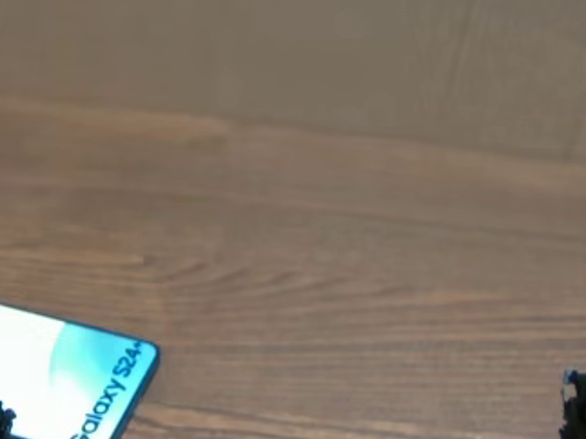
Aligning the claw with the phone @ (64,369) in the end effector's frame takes 4.5 in left and 5.3 in down.
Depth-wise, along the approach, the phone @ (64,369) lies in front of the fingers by 6.3 in.
